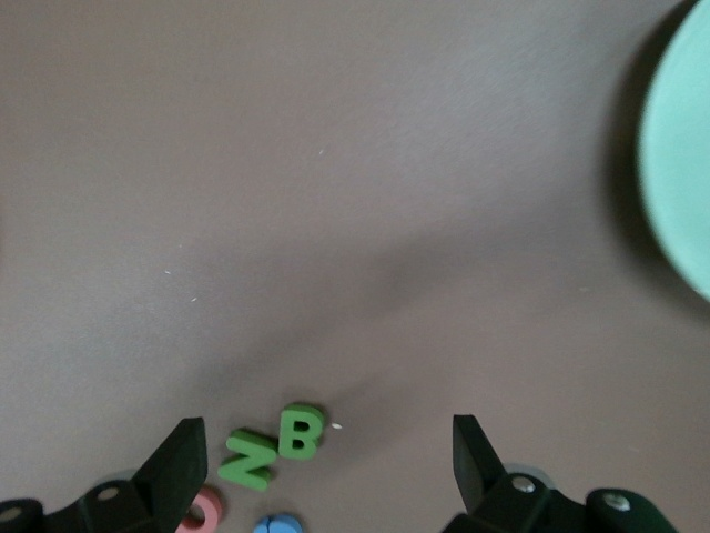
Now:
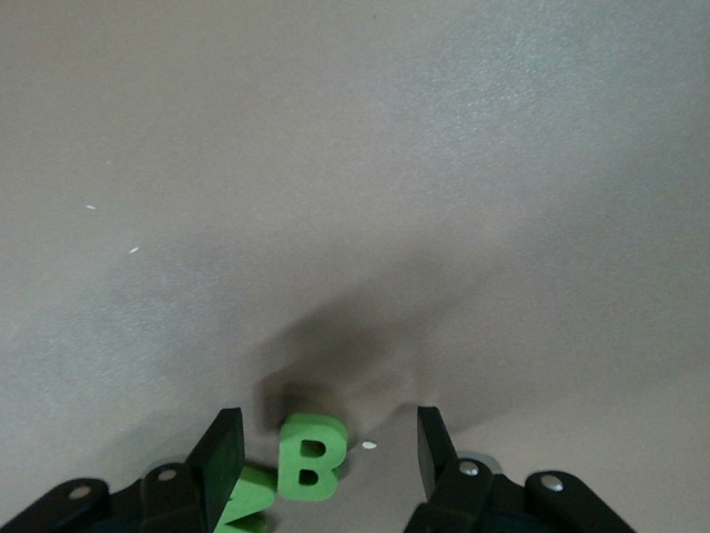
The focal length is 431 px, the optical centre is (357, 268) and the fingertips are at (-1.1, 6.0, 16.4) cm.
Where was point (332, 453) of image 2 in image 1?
[313, 430]
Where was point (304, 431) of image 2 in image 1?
[295, 415]
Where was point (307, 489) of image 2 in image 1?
[297, 452]
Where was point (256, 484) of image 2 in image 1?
[264, 447]
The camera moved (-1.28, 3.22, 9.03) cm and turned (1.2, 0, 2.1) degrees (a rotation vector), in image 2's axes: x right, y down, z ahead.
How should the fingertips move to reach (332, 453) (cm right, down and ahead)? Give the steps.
In image 1: (313, 430)
Lens distortion: small
Without the rotation = (313, 430) rotated by (-1.2, 0, -2.1) degrees = (319, 442)
Parallax in x = 319 - 332 = -13 px
Pixels from centre = 319 - 357 = -38 px
Depth = (focal length * move right - pixels from centre * move ahead) / parallax = (431 * (-1.28) - (-38) * 9.03) / (-13) = (-551.68 - (-343.14)) / (-13) = -208.54 / (-13) = 16.0 cm
Right of the camera = (x - centre x) * depth / focal length = (332 - 357) * 16.0 / 431 = -0.9 cm
Down from the camera = (y - centre y) * depth / focal length = (453 - 268) * 16.0 / 431 = 6.9 cm
From the fingertips = (right, down, depth) - fingertips = (-0.9, 6.9, 16.0) - (-1.1, 6.0, 16.4) = (0.2, 0.9, -0.4) cm
Between the fingers? yes
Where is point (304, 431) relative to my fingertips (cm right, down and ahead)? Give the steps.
In image 1: (295, 415)
Lens distortion: small
Without the rotation = (295, 415) rotated by (-1.2, 0, -2.1) degrees = (300, 427)
Parallax in x = 300 - 304 = -4 px, too small to triangulate
Estimated depth ~ 15.1 cm
Right of the camera = (x - centre x) * depth / focal length = (304 - 357) * 15.1 / 431 = -1.9 cm
Down from the camera = (y - centre y) * depth / focal length = (431 - 268) * 15.1 / 431 = 5.7 cm
From the fingertips = (right, down, depth) - fingertips = (-1.9, 5.7, 15.1) - (-1.1, 6.0, 16.4) = (-0.8, -0.3, -1.3) cm
Between the fingers? yes
